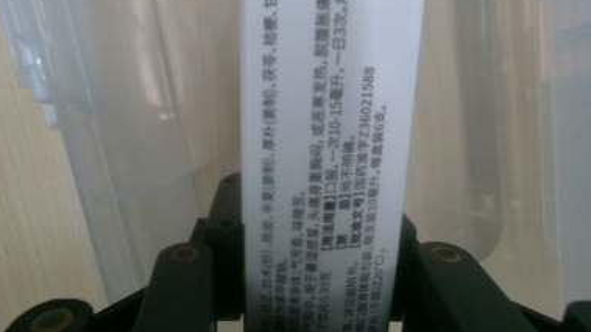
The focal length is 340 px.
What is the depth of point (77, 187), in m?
0.199
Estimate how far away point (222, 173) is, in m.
0.198
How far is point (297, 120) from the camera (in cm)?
6.1
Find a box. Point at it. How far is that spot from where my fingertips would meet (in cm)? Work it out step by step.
Where the fingertips would meet: at (289, 195), depth ~ 11.2 cm
Box: at (332, 145), depth ~ 6.2 cm
Forward = object depth - fingertip depth = 6.2 - 11.2 = -5.0 cm
Right of the fingertips ~ 0.4 cm
Down from the fingertips ~ -1.2 cm
Total distance = sqrt(forward**2 + right**2 + down**2) = sqrt((-5.0)**2 + 0.4**2 + (-1.2)**2) = 5.2 cm
